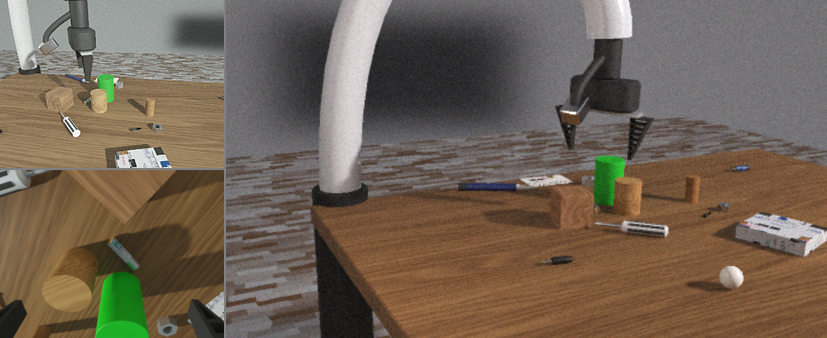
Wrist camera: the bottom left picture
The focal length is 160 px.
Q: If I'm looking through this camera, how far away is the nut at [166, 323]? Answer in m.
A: ~0.218 metres
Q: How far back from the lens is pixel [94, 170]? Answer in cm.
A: ~10.1 centimetres
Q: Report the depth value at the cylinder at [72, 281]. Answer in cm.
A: ~13.9 centimetres
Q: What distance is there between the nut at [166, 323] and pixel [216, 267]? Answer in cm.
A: ~10.3 centimetres
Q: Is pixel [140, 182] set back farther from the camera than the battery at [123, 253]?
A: No
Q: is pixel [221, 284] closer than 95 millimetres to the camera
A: No
